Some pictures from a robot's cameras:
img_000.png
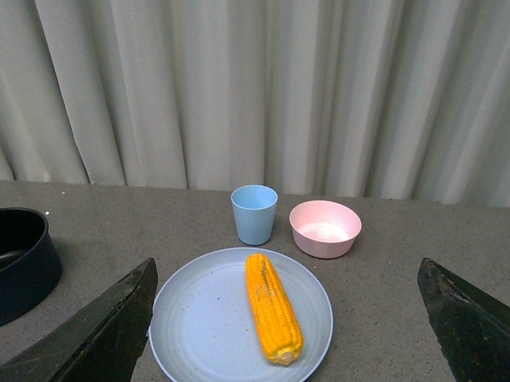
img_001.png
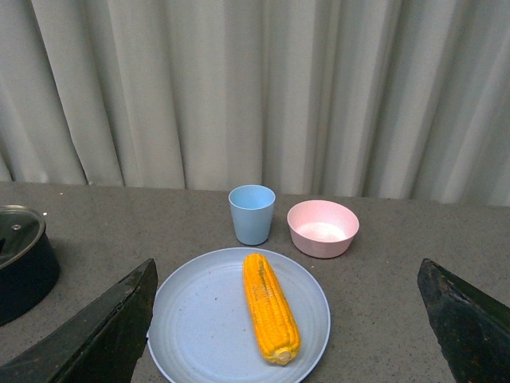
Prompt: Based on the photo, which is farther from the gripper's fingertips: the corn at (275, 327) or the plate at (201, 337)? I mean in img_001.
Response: the plate

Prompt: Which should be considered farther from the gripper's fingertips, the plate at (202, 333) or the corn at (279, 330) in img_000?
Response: the plate

